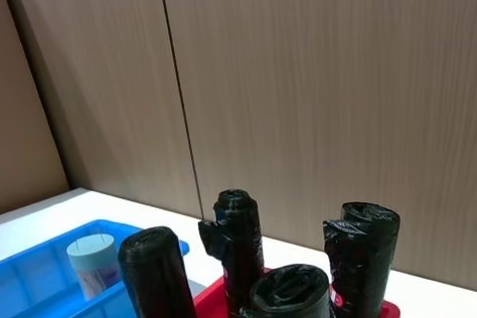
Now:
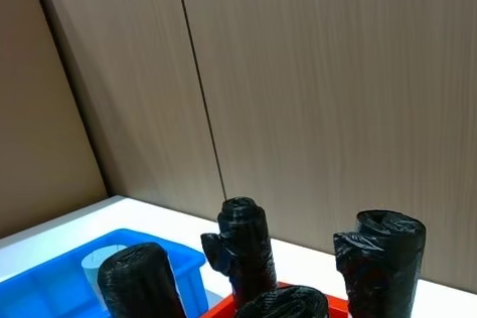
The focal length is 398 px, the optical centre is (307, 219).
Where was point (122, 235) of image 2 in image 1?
[100, 226]
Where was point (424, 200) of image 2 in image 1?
[388, 197]
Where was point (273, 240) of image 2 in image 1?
hidden
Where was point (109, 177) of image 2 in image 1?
[71, 170]
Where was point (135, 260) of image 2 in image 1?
[152, 241]
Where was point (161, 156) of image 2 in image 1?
[131, 149]
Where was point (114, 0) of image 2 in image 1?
out of view
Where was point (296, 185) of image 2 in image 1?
[270, 181]
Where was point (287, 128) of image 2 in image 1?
[264, 127]
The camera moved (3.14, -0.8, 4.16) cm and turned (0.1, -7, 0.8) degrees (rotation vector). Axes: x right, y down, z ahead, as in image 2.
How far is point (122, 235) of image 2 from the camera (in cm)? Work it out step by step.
In image 1: (100, 226)
Lens distortion: small
With the camera's turn undone = (100, 226) rotated by (-0.1, 7, -0.8) degrees = (158, 229)
Disparity in x = 158 - 122 = 36 px
Pixels from centre = 158 - 307 = -149 px
Depth = (focal length * move right - pixels from centre * move ahead) / disparity = (398 * 3.14 - (-149) * 4.16) / 36 = (1249.72 - (-619.84)) / 36 = 1869.56 / 36 = 51.9 cm
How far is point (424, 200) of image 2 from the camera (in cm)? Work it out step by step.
In image 1: (388, 197)
Lens distortion: small
With the camera's turn undone = (388, 197) rotated by (-0.1, 7, -0.8) degrees = (440, 195)
Disparity in x = 440 - 424 = 16 px
Pixels from centre = 440 - 307 = 133 px
Depth = (focal length * move right - pixels from centre * move ahead) / disparity = (398 * 3.14 - 133 * 4.16) / 16 = (1249.72 - 553.28) / 16 = 696.44 / 16 = 43.5 cm
